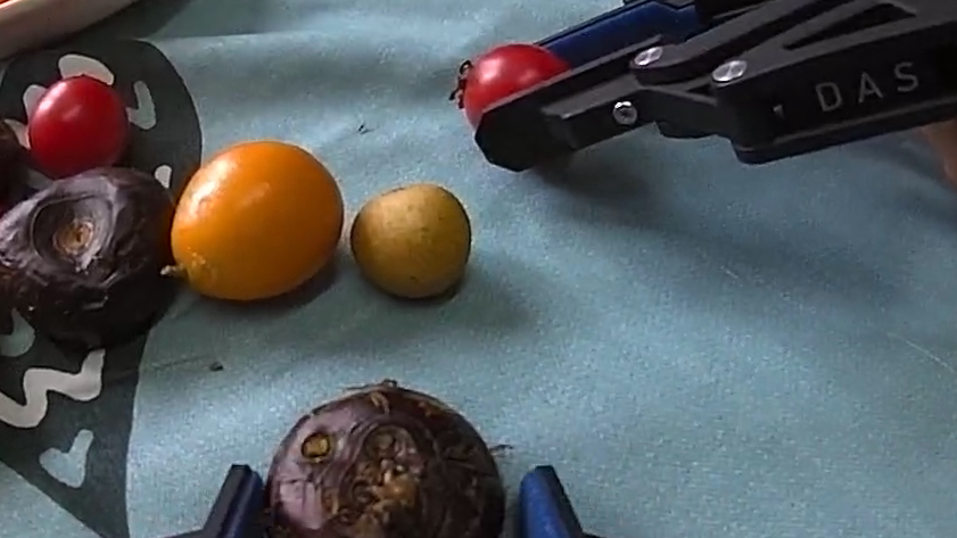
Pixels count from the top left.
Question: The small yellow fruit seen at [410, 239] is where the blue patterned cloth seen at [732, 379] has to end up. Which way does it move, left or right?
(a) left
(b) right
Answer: a

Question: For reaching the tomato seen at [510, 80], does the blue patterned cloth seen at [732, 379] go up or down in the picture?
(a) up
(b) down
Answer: a

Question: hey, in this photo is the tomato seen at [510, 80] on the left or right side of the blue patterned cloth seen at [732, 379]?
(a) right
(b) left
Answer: b

